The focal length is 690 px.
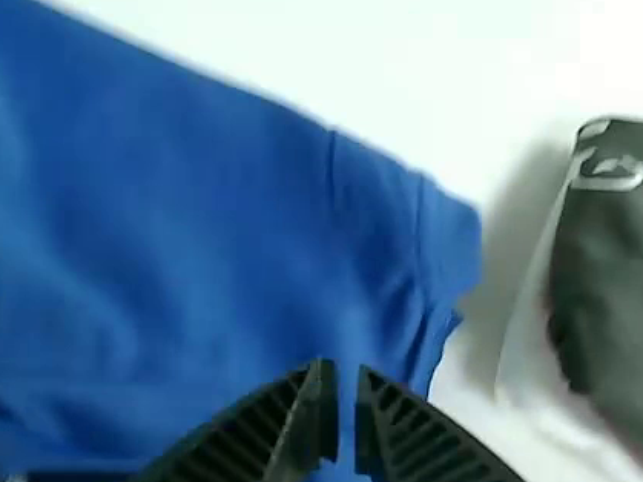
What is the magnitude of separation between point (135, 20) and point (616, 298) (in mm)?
206

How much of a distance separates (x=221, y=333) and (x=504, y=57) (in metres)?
0.191

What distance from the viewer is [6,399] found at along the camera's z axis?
218 mm

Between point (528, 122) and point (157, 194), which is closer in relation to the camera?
point (157, 194)

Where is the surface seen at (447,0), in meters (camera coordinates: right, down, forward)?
(0.060, -0.113, 0.332)

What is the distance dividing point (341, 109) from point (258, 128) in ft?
0.130

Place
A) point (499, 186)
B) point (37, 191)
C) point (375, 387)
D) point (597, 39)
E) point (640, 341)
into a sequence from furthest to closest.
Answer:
point (597, 39)
point (499, 186)
point (37, 191)
point (640, 341)
point (375, 387)

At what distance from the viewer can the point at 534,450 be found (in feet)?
0.849

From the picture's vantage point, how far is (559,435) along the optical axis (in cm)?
23.3

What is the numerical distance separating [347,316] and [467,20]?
0.163m

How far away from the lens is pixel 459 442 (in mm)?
105

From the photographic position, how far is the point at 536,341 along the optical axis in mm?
248

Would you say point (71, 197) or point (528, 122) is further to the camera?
point (528, 122)

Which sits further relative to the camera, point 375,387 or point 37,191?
point 37,191

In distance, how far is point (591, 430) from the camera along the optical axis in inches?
9.05

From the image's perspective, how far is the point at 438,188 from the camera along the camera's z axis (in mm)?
283

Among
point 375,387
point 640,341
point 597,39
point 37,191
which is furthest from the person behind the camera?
point 597,39

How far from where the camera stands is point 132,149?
25.9cm

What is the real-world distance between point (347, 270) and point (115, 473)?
0.106 meters

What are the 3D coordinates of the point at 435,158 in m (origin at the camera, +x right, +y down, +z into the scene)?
(0.049, -0.035, 0.297)

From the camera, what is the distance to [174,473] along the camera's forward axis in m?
0.098

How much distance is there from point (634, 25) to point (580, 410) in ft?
0.758

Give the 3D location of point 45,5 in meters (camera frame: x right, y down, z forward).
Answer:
(-0.101, -0.086, 0.271)
